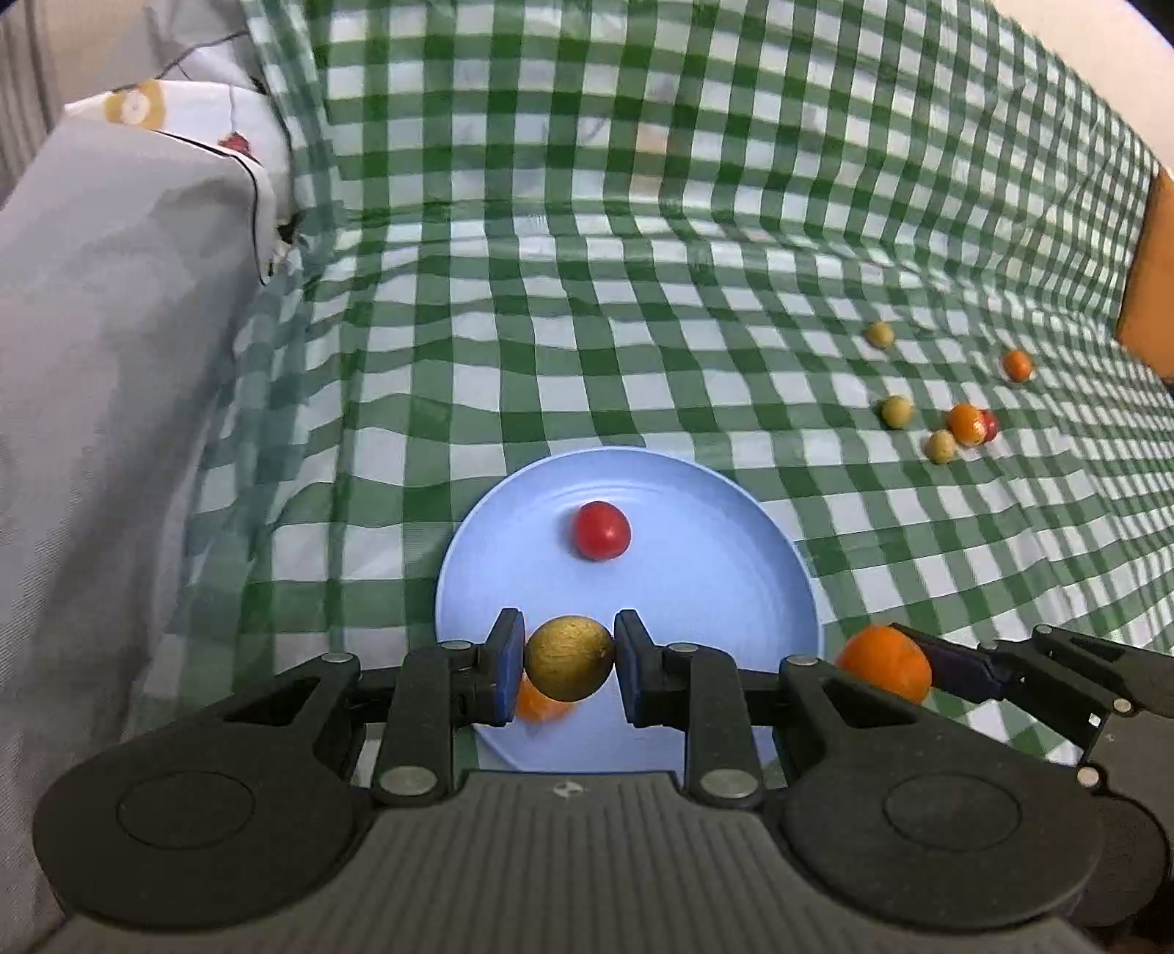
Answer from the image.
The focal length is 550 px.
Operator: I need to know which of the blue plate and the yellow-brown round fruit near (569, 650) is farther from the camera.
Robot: The blue plate.
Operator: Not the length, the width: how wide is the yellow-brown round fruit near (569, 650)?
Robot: 2.1 cm.
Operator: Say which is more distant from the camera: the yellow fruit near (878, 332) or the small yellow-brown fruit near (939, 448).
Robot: The yellow fruit.
